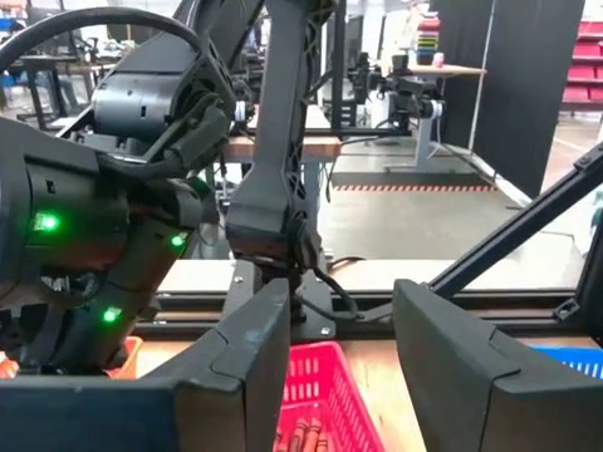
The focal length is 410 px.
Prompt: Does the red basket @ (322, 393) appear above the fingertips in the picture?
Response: No.

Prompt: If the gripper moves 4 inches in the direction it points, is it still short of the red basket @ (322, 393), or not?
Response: Yes.

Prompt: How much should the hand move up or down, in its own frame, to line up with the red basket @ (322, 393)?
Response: 8.4 inches down.

